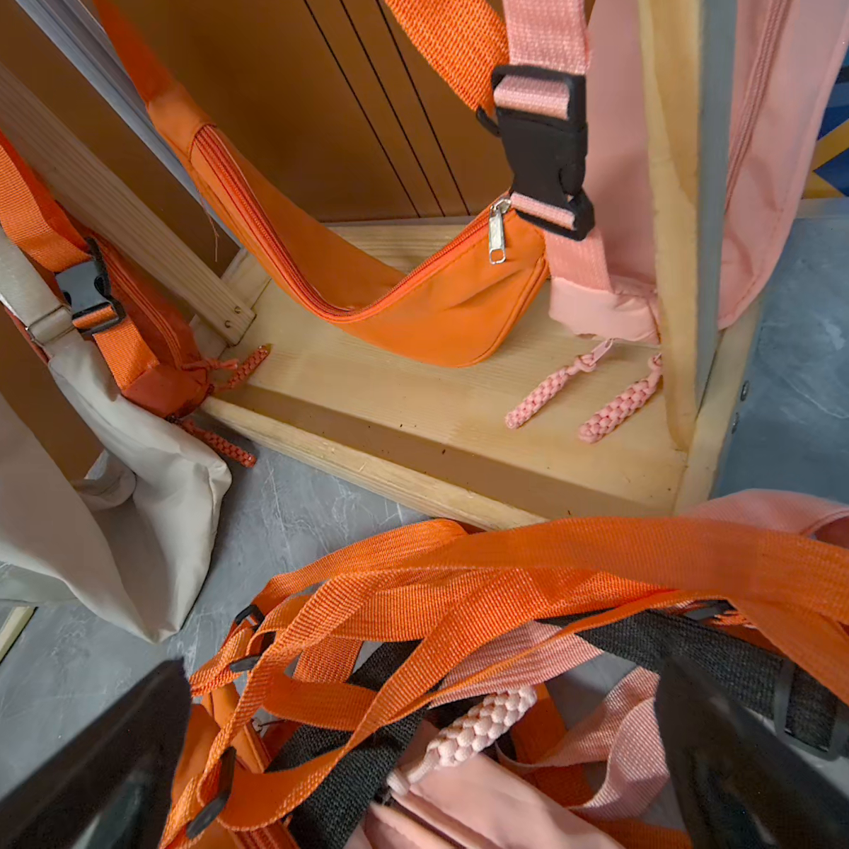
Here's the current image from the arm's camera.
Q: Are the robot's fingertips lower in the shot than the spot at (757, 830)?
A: no
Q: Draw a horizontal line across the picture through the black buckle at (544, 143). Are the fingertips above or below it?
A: below
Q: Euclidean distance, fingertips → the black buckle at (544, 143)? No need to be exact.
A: approximately 7 inches
